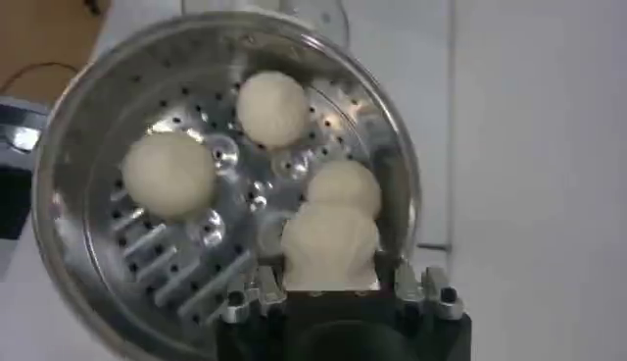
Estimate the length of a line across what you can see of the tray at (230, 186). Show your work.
Physical size ≈ 29.1 cm
Edge pixels: (43, 260), (382, 90)
Size in pixels = sqrt((382 - 43)^2 + (260 - 90)^2) = 379 px
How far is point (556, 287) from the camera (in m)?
0.344
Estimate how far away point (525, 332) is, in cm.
36.8
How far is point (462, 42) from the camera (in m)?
0.612
